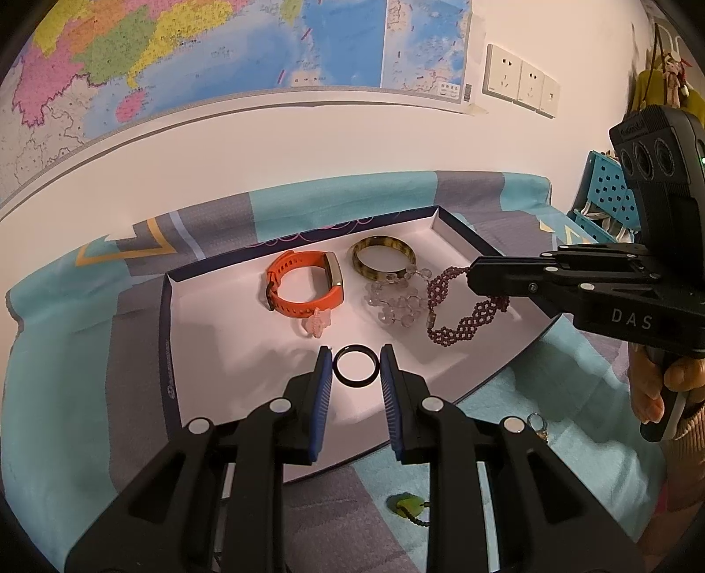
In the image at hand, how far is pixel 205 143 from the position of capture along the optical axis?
22.1 cm

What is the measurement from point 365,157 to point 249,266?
196mm

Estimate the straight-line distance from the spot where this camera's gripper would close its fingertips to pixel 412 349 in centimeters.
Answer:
7.7

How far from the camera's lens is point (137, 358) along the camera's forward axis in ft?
0.527

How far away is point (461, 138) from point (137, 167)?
0.431 m

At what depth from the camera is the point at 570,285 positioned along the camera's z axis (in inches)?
3.79

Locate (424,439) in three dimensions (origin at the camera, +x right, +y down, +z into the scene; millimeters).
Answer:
(20, 45, 67)

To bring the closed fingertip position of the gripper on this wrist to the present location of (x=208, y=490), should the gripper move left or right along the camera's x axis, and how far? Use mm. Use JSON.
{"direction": "left", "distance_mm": 38}

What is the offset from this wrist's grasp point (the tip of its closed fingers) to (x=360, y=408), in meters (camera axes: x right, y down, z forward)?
(0.004, 0.044, 0.029)

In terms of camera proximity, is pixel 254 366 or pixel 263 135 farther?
pixel 263 135

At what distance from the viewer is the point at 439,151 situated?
1.141 ft

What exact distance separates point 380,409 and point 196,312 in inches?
6.52

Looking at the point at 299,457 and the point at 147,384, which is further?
the point at 147,384

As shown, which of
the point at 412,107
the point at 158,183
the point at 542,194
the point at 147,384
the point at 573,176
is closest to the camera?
the point at 147,384

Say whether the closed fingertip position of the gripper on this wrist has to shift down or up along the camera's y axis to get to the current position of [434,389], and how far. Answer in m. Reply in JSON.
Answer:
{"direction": "down", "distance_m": 0.037}

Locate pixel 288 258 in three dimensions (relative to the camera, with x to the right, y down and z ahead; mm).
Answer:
(-58, -23, 235)

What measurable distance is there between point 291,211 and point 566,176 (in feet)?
2.408

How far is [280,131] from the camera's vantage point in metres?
0.250

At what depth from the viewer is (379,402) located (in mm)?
163

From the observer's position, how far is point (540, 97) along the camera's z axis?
1.079 feet

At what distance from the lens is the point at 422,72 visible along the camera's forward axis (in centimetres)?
25.6

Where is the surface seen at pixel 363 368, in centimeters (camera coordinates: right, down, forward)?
(0.4, 4.1, 13.0)

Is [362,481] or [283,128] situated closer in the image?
[362,481]

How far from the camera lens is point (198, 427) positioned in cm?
6.3

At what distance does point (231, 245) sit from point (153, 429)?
0.705 ft

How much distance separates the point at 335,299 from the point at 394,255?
0.094 meters

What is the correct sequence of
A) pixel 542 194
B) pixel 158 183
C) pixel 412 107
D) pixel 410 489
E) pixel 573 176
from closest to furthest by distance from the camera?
pixel 410 489 → pixel 158 183 → pixel 412 107 → pixel 542 194 → pixel 573 176
